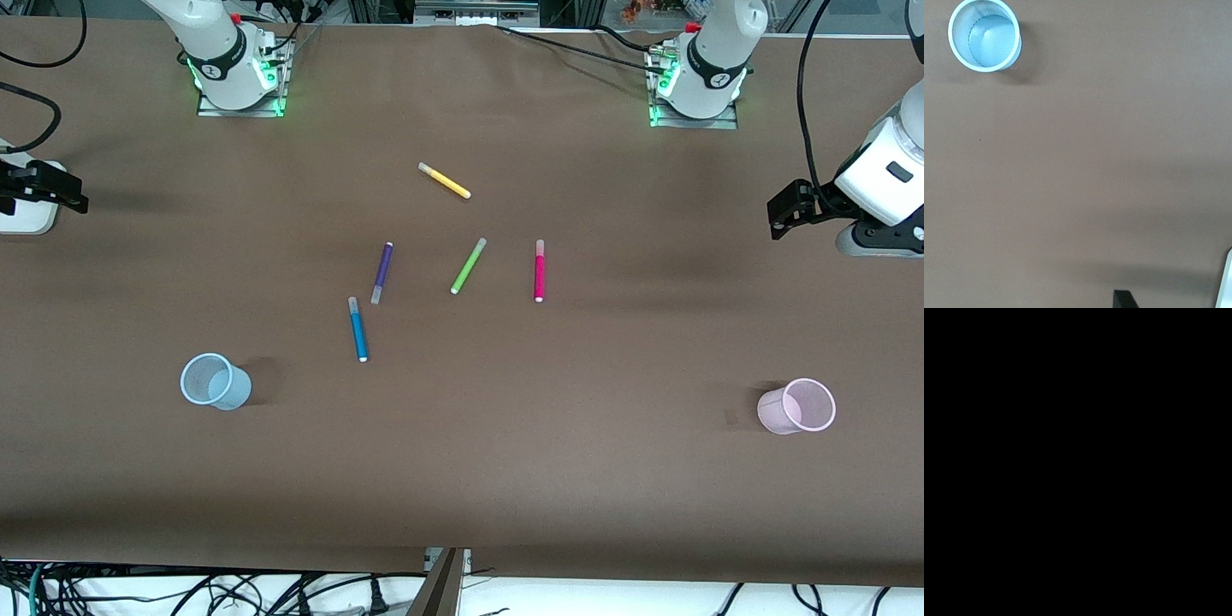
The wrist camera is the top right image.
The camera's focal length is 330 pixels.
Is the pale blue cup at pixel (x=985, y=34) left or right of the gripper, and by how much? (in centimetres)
left by 6.9
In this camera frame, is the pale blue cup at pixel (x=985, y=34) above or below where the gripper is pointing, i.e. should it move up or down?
up
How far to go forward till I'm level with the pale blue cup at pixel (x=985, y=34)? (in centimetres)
36.2
